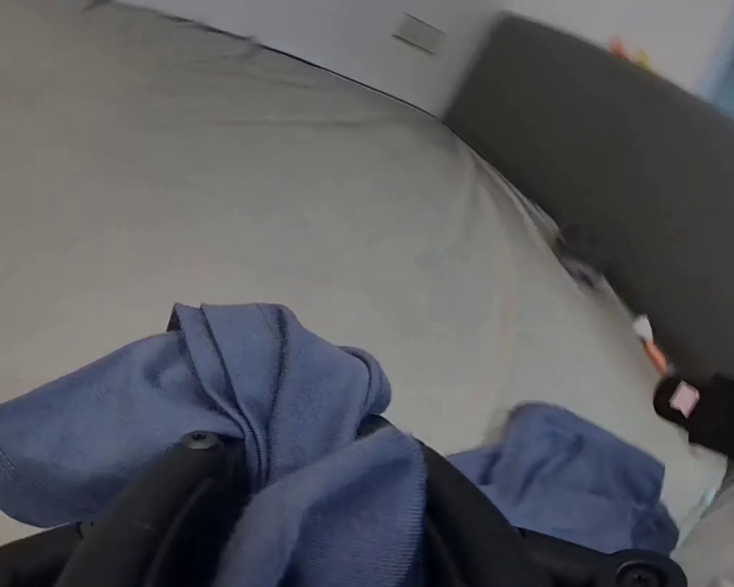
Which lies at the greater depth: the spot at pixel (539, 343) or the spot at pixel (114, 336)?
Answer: Looks like the spot at pixel (539, 343).
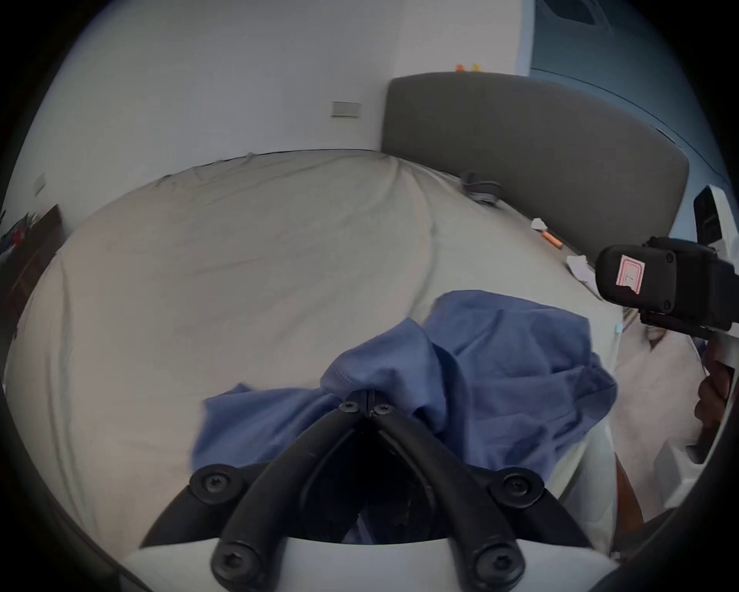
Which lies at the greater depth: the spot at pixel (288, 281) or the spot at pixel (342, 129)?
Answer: Looks like the spot at pixel (342, 129).
